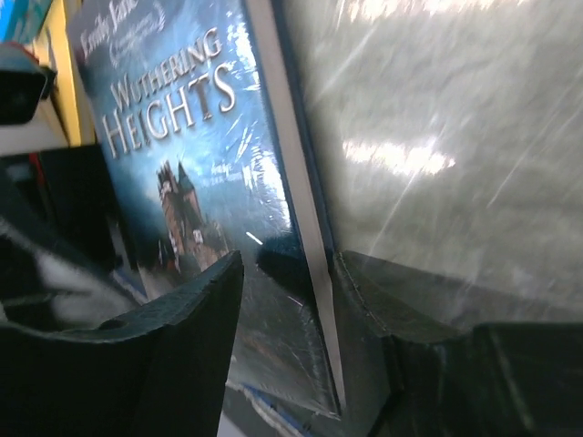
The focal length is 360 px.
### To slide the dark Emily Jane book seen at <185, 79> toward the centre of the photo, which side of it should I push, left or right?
left

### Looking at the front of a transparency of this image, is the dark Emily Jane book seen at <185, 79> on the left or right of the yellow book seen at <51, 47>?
right

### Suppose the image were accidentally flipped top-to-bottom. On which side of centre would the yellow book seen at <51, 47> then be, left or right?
left

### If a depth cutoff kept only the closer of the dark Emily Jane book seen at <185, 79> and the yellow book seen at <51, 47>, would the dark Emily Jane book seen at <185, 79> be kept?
yes

